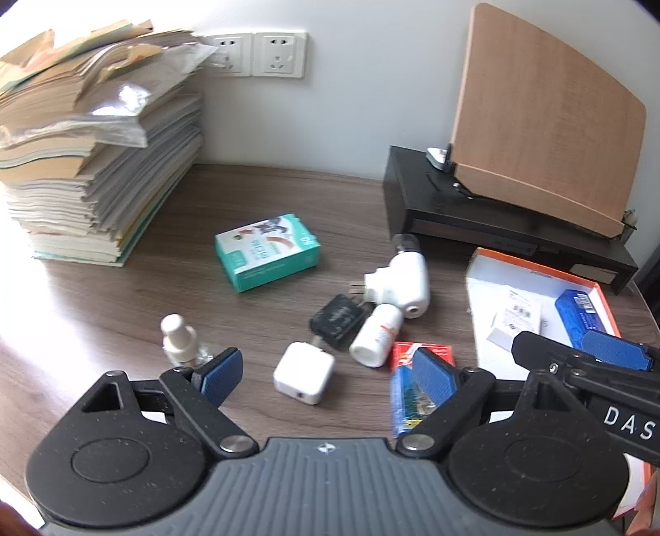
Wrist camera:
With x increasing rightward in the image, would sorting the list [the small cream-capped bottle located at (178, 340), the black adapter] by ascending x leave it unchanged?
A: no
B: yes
B
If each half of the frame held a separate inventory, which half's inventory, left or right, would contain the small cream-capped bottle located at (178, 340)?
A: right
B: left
B
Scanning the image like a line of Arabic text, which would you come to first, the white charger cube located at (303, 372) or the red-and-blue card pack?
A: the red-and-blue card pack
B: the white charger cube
A
